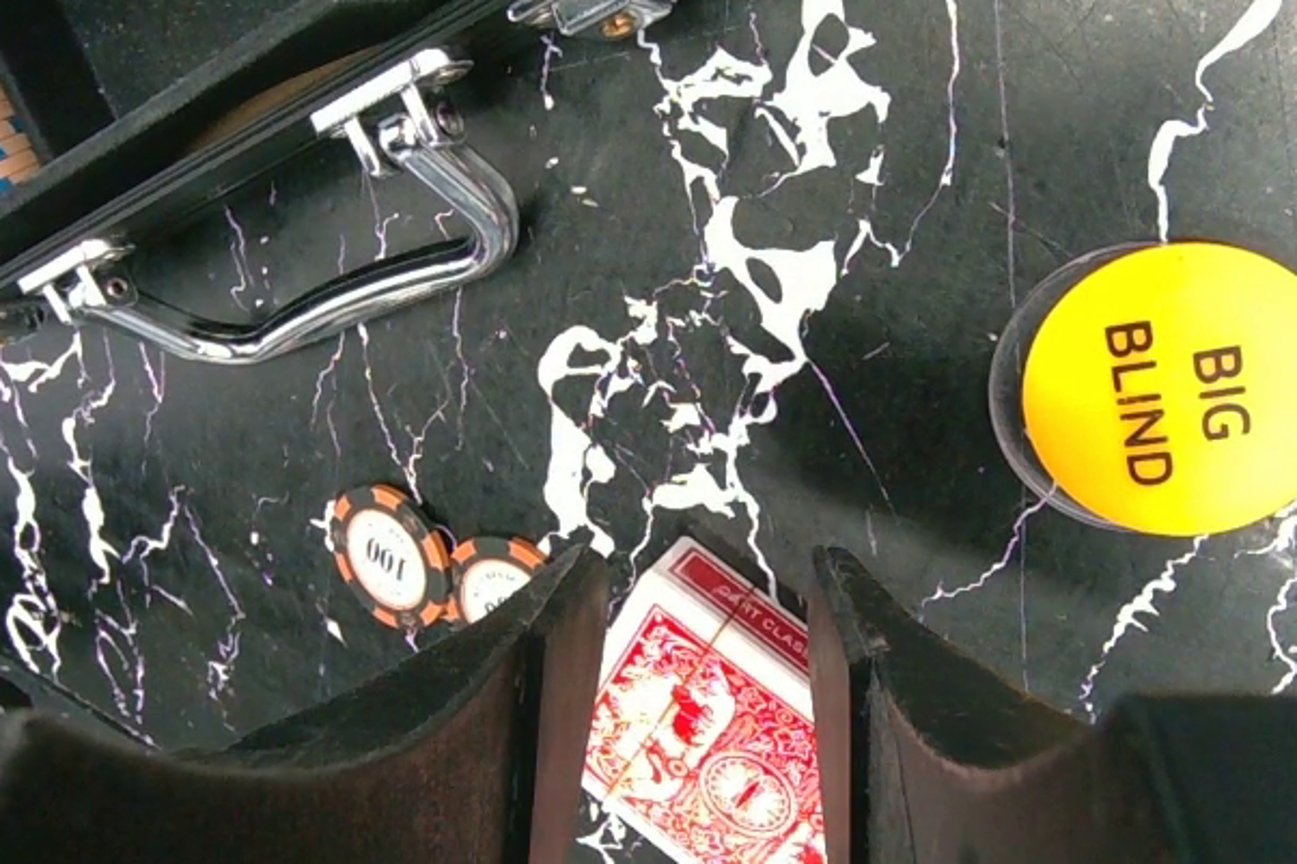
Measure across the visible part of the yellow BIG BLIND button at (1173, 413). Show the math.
Real size ≈ 4.9 cm
Edge pixels: (1173, 242), (1173, 537)
Apparent size = 537 - 242 = 295 px
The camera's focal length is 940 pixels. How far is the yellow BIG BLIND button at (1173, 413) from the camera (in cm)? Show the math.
Depth = focal length · real size / apparent size = 940 · 4.9 / 295 = 15.6 cm
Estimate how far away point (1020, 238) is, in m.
0.16
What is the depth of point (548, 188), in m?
0.19
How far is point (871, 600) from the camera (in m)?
0.12
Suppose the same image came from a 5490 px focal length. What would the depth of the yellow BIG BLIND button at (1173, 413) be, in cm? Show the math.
Depth = focal length · real size / apparent size = 5490 · 4.9 / 295 = 91.2 cm
